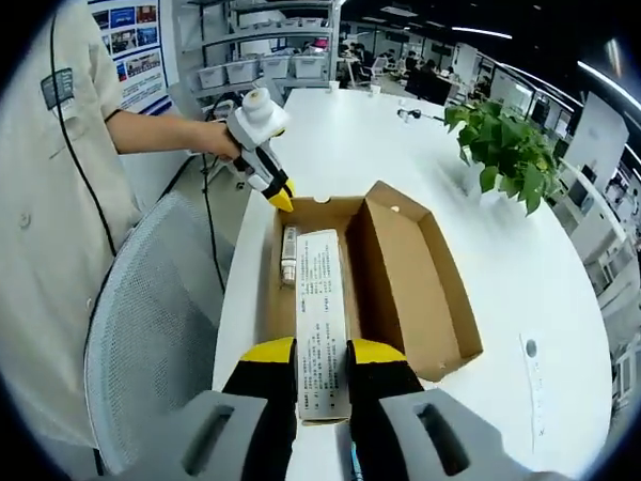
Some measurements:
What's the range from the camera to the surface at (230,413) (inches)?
1.9

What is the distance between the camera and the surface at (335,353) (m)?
0.105

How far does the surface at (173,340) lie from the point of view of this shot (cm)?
26.5

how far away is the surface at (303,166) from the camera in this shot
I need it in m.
0.608

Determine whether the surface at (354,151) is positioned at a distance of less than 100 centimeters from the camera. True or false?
true

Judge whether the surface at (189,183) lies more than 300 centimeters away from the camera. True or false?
false

